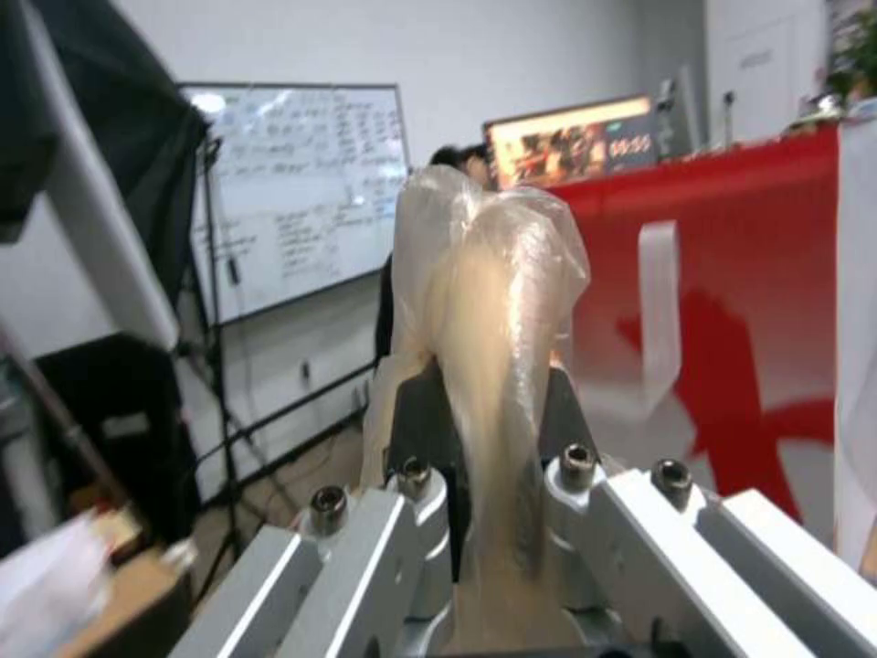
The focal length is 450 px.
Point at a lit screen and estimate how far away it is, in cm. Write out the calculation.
Position in the image: (572, 152)
Opposite edges: (493, 157), (656, 129)
Span in pixels = sqrt((656 - 493)**2 + (157 - 129)**2) = 165 px
Real span ~ 58.2 cm
Depth = focal length * real span / span in pixels = 450 * 58.2 / 165 = 158.7 cm
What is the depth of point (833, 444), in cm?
29.1
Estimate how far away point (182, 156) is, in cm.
107.6
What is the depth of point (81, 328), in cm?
211.8
